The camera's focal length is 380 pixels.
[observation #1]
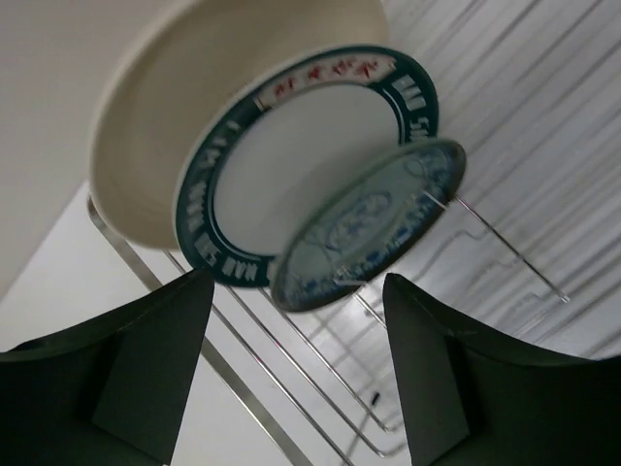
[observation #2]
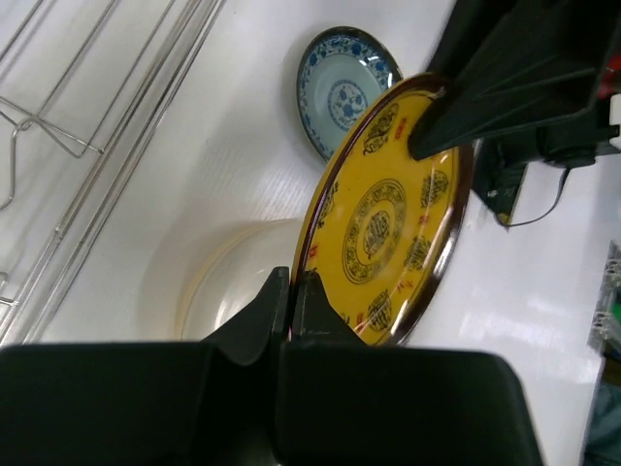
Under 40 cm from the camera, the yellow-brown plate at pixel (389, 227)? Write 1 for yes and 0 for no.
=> 1
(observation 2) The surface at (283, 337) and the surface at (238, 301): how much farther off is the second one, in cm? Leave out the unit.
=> 23.0
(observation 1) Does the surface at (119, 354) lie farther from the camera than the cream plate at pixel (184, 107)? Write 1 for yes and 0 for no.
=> 0
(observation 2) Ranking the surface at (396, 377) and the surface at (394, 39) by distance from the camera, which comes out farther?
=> surface at (394, 39)
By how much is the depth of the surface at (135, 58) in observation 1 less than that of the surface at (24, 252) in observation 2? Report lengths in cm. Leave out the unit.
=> 8.1
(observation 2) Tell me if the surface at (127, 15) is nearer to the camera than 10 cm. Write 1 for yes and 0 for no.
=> 0
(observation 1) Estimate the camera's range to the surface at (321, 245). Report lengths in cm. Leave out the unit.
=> 23.1
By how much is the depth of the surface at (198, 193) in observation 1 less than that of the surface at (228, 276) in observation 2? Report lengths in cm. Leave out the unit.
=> 11.7
